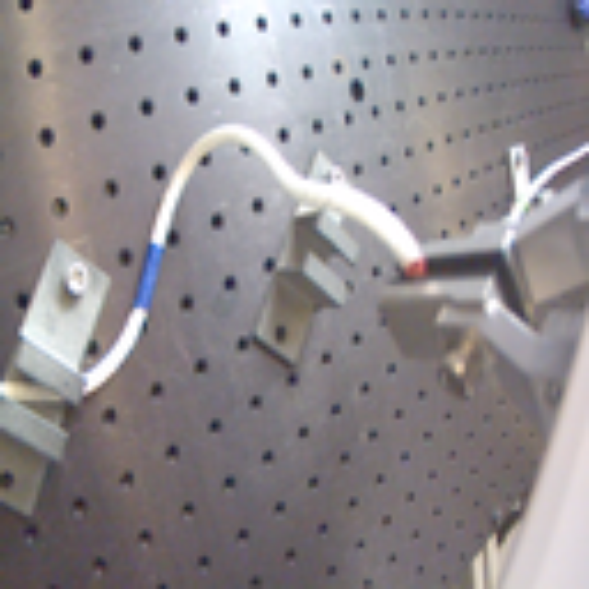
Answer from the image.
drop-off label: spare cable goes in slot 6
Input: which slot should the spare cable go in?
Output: the spare cable should go in slot 6.
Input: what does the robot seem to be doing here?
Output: routing a cable through metal brackets
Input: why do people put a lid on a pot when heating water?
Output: a lid keeps the heat in, so the water boils faster.
Input: depth from camera for the spot at <200, 154>
I need it in centimeters.
Output: 20.7 cm.
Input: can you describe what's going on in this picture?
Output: a white cable with a blue band curves across a dark metal board full of small holes. one end sits in a metal bracket on the left, and the other end is by a grey gripper on the right. another metal bracket is fixed to the board in the middle.
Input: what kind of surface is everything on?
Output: a dark metal board with rows of holes
Input: How far is the clip at <306, 273> from me, looking through this camera (centimeters)?
Output: 23.7 cm.
